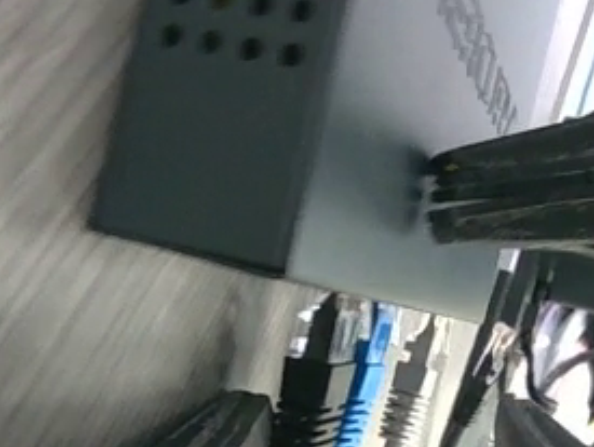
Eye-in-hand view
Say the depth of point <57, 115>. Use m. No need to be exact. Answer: ~0.09 m
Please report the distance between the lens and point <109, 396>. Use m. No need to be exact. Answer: ~0.11 m
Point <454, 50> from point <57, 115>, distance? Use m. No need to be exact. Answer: ~0.07 m
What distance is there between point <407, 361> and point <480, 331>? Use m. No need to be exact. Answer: ~0.20 m
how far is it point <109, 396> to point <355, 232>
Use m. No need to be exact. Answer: ~0.04 m
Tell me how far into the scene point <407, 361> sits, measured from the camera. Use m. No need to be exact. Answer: ~0.23 m
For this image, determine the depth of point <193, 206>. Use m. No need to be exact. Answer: ~0.09 m
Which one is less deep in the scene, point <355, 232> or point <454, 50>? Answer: point <355, 232>
